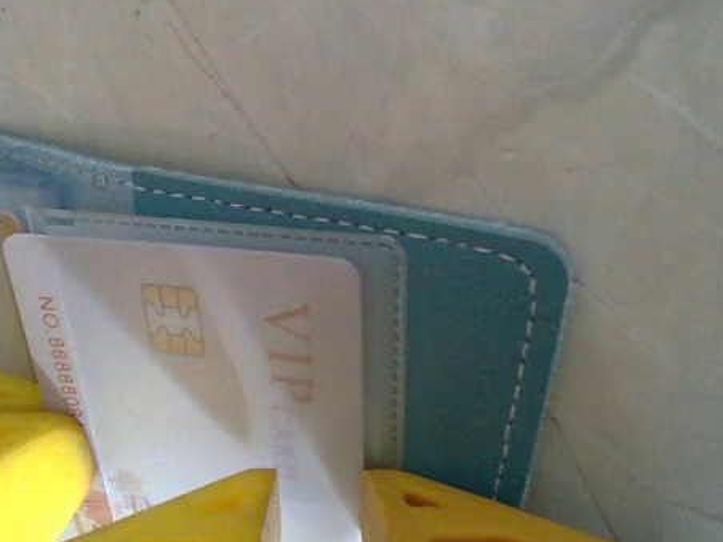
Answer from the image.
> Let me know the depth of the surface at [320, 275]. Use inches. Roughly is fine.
About 3in from the camera.
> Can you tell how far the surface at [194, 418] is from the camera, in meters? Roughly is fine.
Maybe 0.10m.
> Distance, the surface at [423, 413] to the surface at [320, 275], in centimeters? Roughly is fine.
My estimate is 2cm.
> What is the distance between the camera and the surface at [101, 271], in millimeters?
About 89mm.
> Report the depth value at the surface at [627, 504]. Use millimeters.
Estimated at 81mm.
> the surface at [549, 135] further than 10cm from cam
no
